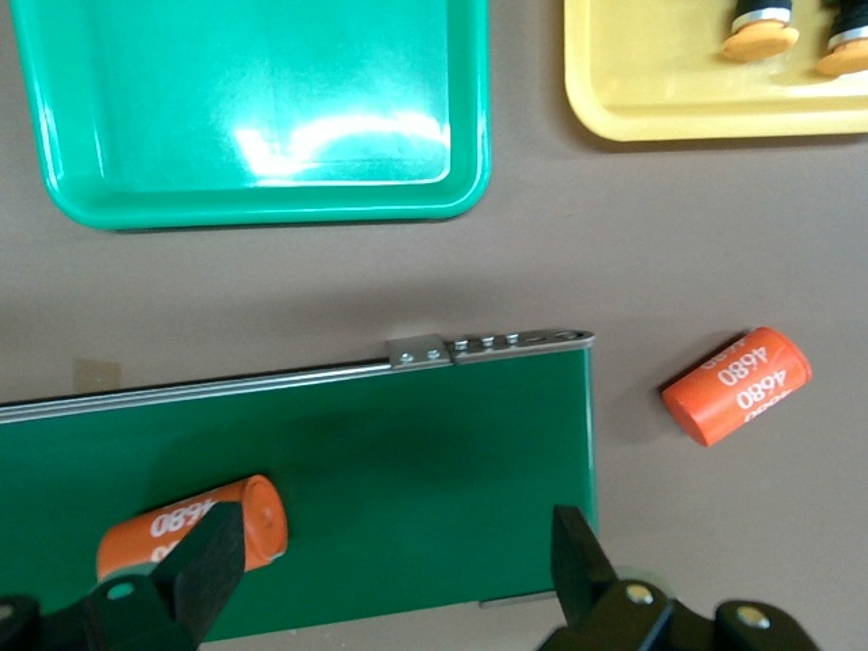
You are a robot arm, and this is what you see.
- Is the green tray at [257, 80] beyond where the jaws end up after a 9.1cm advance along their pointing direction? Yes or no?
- yes
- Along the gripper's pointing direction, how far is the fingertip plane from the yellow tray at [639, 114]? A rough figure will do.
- Approx. 17cm.
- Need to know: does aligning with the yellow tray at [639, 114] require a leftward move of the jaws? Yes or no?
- no
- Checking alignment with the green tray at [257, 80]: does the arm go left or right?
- left
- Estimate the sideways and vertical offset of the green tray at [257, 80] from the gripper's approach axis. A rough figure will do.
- The sideways and vertical offset from the gripper's axis to the green tray at [257, 80] is 10cm left and 19cm up.
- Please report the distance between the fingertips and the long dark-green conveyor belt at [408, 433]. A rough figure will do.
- The fingertips are 13cm from the long dark-green conveyor belt at [408, 433].
